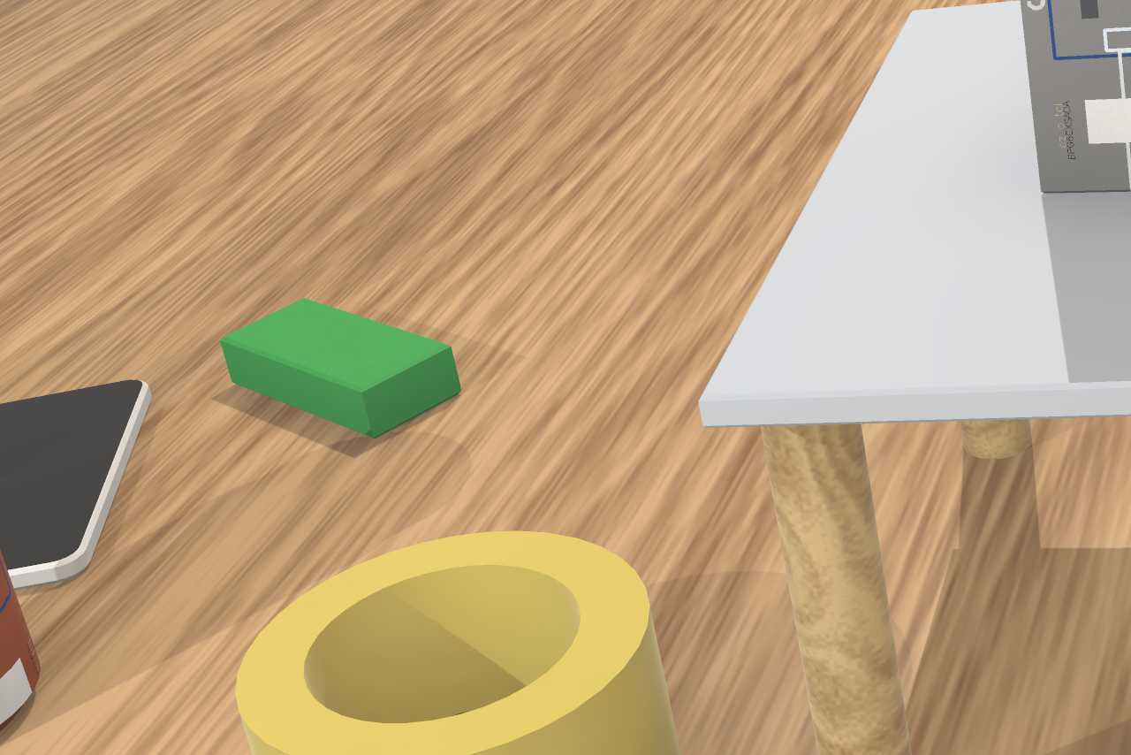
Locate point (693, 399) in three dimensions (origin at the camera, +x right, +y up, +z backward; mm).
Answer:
(47, -8, -784)

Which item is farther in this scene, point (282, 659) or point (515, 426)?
point (515, 426)

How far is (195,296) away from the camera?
3.225 feet

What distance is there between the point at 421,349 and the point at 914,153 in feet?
0.985

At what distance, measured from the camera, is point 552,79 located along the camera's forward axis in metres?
1.183

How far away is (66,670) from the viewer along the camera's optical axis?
0.693m

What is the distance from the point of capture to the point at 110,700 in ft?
2.200

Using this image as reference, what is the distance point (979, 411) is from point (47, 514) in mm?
446

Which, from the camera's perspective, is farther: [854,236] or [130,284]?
[130,284]

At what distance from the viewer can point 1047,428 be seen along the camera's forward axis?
2.334ft

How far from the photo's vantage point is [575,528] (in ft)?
2.339

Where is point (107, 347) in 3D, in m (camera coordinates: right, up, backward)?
(-0.204, 0.013, -0.946)

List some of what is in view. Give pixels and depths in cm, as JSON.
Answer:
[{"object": "block", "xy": [342, 366], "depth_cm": 81.9}]

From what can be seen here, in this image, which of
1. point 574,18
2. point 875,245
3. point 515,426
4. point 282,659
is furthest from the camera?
point 574,18

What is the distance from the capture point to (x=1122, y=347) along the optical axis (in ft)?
1.434

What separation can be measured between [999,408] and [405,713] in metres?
0.246

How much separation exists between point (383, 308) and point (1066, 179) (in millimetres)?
456

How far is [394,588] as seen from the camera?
23.78 inches
